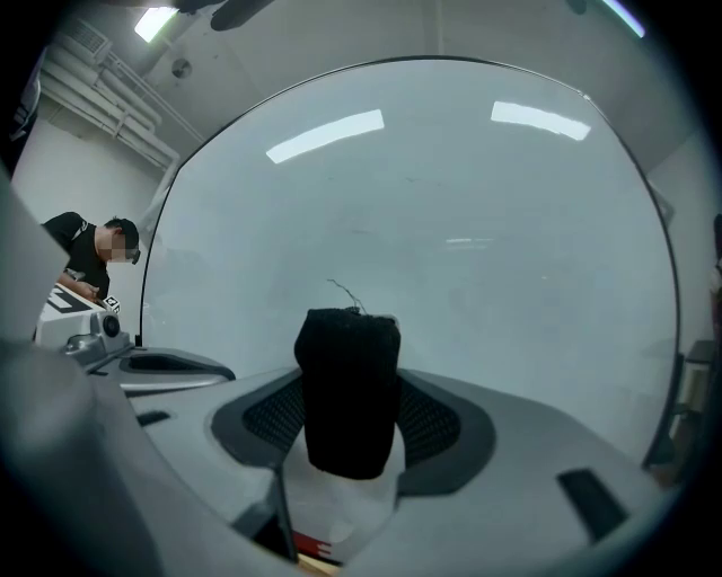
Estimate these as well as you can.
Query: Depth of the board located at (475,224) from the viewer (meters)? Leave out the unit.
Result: 0.116
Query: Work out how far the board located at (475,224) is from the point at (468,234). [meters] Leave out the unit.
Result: 0.012
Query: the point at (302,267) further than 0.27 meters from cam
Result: No.
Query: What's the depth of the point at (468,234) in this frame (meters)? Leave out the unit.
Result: 0.116
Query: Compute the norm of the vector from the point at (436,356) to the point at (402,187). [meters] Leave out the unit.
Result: 0.143
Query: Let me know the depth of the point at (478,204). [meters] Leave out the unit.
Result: 0.117
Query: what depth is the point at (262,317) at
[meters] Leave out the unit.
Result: 0.153
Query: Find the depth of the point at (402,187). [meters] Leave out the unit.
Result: 0.137
